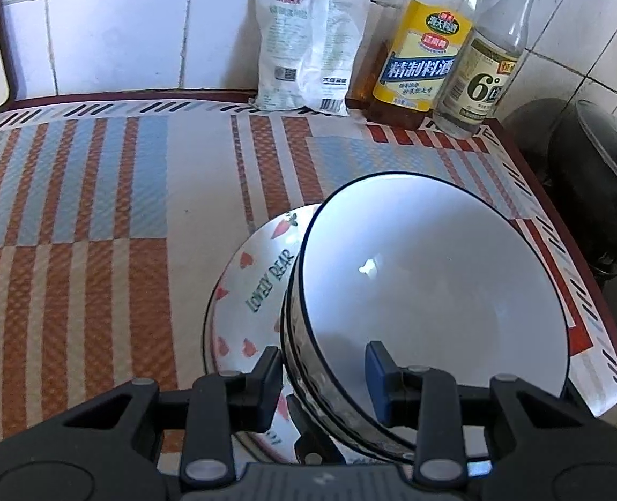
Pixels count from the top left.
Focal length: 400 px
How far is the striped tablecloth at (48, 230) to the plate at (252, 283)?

7.1 inches

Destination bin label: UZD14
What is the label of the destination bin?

The label of the destination bin is UZD14.

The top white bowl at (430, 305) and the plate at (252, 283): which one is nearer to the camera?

the top white bowl

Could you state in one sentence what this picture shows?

The picture shows a black gripper at a tilted white bowl over a decorated plate on a striped table covering, with bottles and a packet behind.

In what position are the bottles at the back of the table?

Standing upright

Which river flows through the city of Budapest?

The Danube

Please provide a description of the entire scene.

A white bowl with a dark rim is tilted on its side above a decorated plate on a table with a striped covering, with black gripper fingers in the foreground. Two labelled bottles and a white packet stand along the back edge, against a tiled wall. A dark, rounded object is partly visible at the right.

